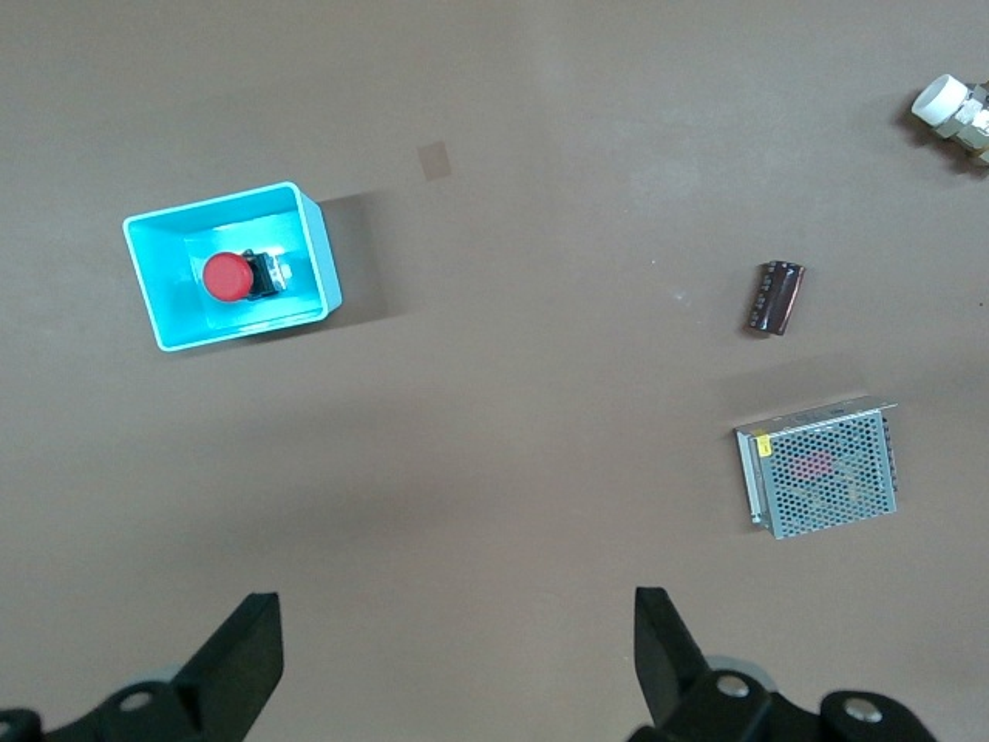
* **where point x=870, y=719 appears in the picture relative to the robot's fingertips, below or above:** below
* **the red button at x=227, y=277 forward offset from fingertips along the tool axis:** 30.9cm
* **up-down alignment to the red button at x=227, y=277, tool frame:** up: 11.3cm
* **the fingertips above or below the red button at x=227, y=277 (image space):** below
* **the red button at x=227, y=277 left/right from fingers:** left: 20.1cm
